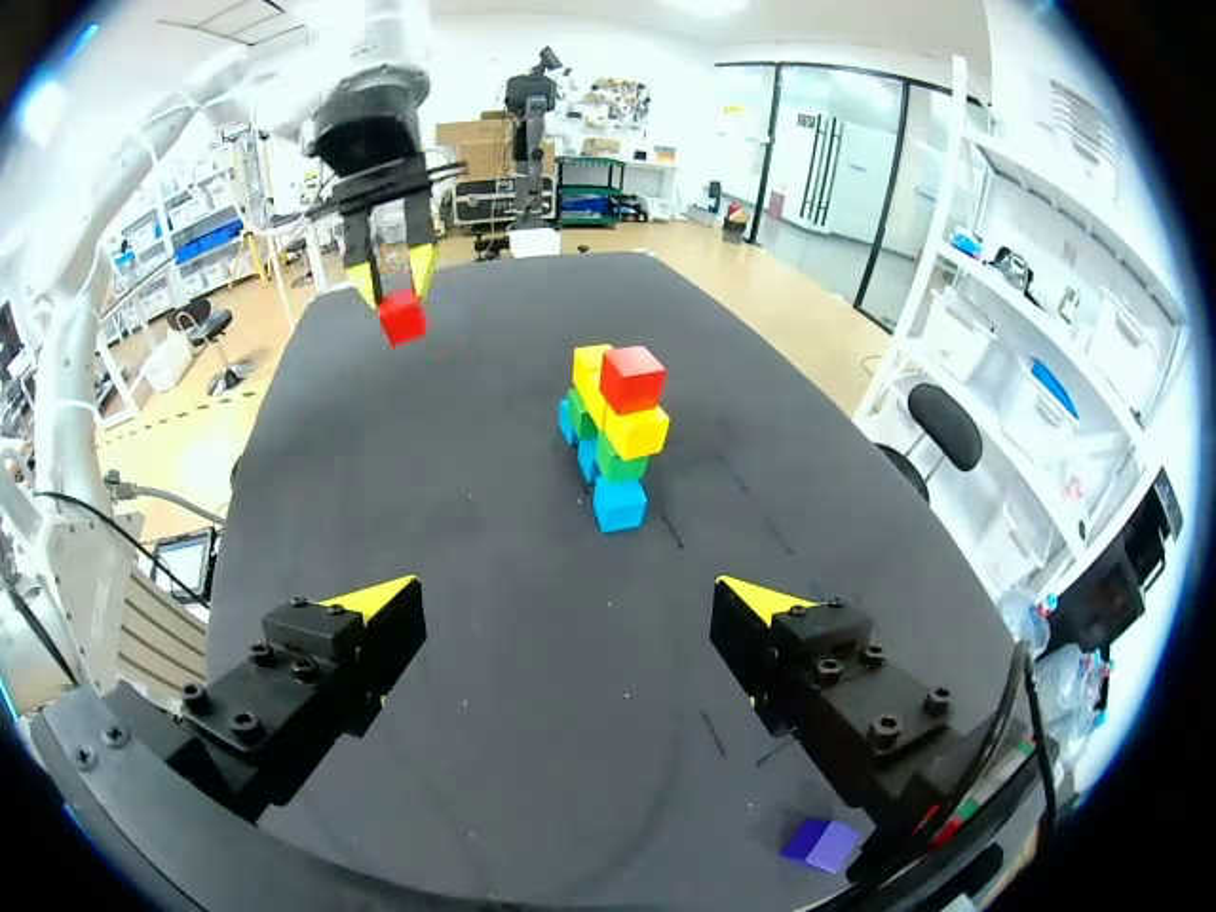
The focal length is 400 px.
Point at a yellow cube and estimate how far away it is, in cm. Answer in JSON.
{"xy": [635, 436], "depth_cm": 25.0}
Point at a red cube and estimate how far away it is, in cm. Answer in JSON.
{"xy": [631, 379], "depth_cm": 23.3}
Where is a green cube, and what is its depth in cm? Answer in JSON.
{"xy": [614, 470], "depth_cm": 27.6}
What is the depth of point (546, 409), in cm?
38.8
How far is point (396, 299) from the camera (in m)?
0.257
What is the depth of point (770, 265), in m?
3.360
